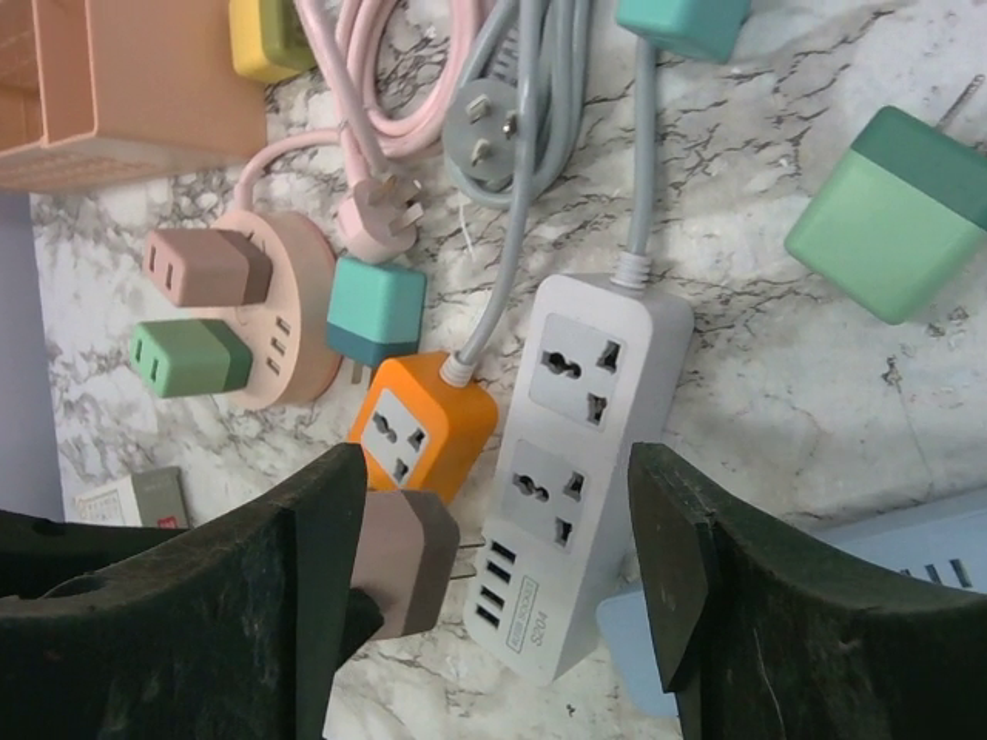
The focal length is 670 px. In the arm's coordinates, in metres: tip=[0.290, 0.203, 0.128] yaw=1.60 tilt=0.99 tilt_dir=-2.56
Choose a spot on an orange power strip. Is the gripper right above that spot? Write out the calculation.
Orange power strip: pixel (421, 432)
Spot straight below the gripper: (706, 403)
Error right in the image ≈ -0.117 m
Error up in the image ≈ -0.019 m
Image right, in the arm's axes = (cos(yaw), sin(yaw)) = (cos(1.60), sin(1.60)) = (-0.029, 1.000)
Image up, in the arm's axes = (-sin(yaw), cos(yaw)) = (-1.000, -0.029)
Move = error right × image right + error up × image up = -0.117 × (-0.029, 1.000) + (-0.019) × (-1.000, -0.029) = (0.022, -0.116) m
New position = tip + move = (0.290, 0.203) + (0.022, -0.116) = (0.312, 0.087) m
Length of the move = √(0.022² + (-0.116)²) = 0.118 m
Lined up (within 0.02 m)? 0.118 ≥ 0.02, so no
